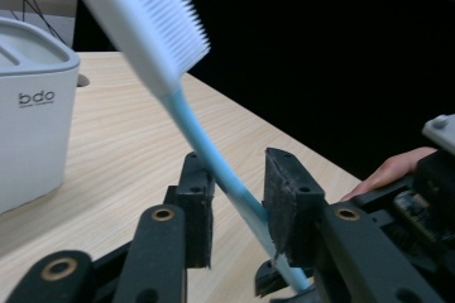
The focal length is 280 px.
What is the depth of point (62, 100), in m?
0.18
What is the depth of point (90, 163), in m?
0.27
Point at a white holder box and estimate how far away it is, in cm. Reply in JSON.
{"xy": [14, 67], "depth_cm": 14.3}
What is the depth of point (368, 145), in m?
0.87
